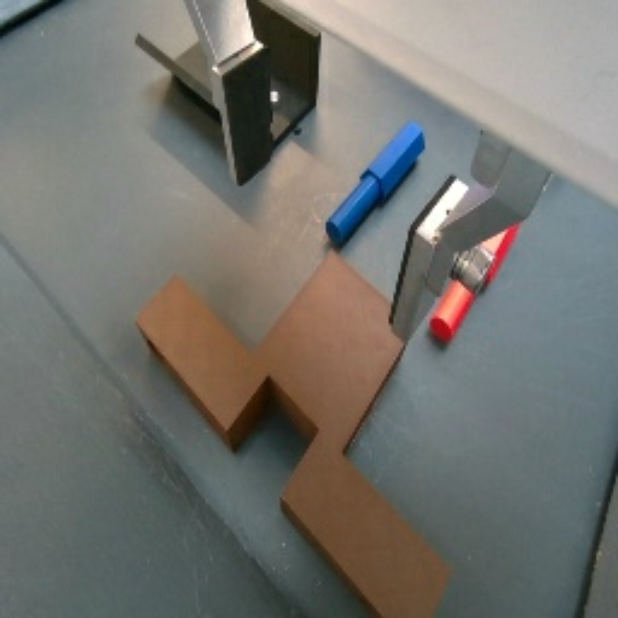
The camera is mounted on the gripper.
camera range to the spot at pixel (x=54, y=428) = 17cm
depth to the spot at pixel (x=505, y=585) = 19cm
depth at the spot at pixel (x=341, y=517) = 17cm
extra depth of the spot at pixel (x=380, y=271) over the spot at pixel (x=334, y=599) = 8cm
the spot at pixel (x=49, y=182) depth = 28cm
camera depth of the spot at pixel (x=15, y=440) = 16cm
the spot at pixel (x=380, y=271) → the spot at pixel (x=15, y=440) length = 21cm
